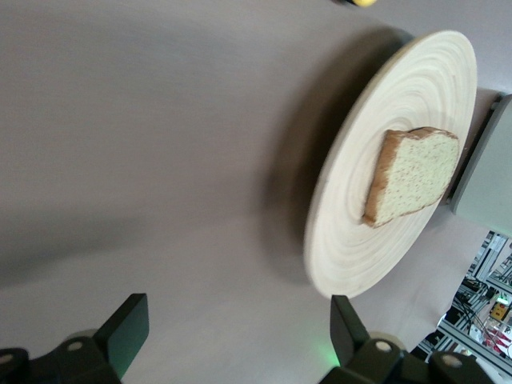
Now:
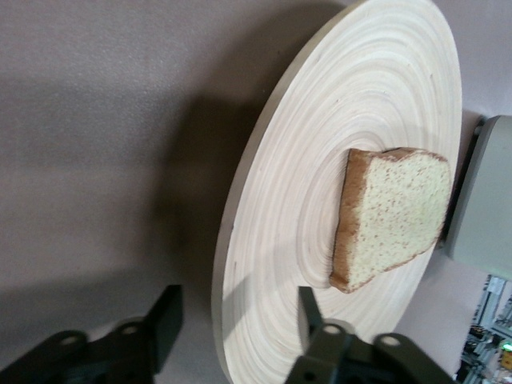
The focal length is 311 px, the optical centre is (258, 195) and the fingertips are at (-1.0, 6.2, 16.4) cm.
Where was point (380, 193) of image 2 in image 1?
[404, 161]
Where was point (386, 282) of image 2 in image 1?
[400, 224]
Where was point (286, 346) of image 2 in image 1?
[333, 257]
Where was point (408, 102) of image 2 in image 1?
[433, 95]
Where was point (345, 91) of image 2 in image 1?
[391, 94]
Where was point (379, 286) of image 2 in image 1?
[395, 227]
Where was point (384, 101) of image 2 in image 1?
[416, 96]
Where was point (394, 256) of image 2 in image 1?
[408, 206]
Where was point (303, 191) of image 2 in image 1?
[355, 159]
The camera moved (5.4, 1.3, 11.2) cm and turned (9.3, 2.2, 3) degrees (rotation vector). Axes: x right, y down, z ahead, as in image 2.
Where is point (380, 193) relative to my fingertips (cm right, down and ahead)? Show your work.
Same point in image 1: (404, 161)
Lens distortion: small
With the camera's turn undone = (404, 161) rotated by (-9.3, -2.2, -3) degrees = (388, 205)
Parallax in y = 205 - 193 = 12 px
Pixels from centre = 205 - 195 = 10 px
Depth = (focal length * move down - pixels from centre * move ahead) / parallax = (311 * 1.3 - 10 * 11.2) / 12 = (404.3 - 112) / 12 = 292.3 / 12 = 24.4 cm
Right of the camera = (x - centre x) * depth / focal length = (380 - 258) * 24.4 / 311 = 9.6 cm
Down from the camera = (y - centre y) * depth / focal length = (193 - 195) * 24.4 / 311 = -0.2 cm
Offset = (right, down, depth) - fingertips = (9.6, -0.2, 24.4) - (-1.0, 6.2, 16.4) = (10.6, -6.4, 8.0) cm
Between the fingers? no
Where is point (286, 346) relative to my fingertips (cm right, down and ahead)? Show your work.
Same point in image 1: (333, 257)
Lens distortion: small
With the camera's turn undone = (333, 257) rotated by (-9.3, -2.2, -3) degrees = (328, 307)
Parallax in x = 328 - 286 = 42 px
Pixels from centre = 328 - 258 = 70 px
Depth = (focal length * move right - pixels from centre * move ahead) / parallax = (311 * 5.4 - 70 * 11.2) / 42 = (1679.4 - 784) / 42 = 895.4 / 42 = 21.3 cm
Right of the camera = (x - centre x) * depth / focal length = (286 - 258) * 21.3 / 311 = 1.9 cm
Down from the camera = (y - centre y) * depth / focal length = (346 - 195) * 21.3 / 311 = 10.3 cm
Offset = (right, down, depth) - fingertips = (1.9, 10.3, 21.3) - (-1.0, 6.2, 16.4) = (2.9, 4.1, 4.9) cm
Between the fingers? no
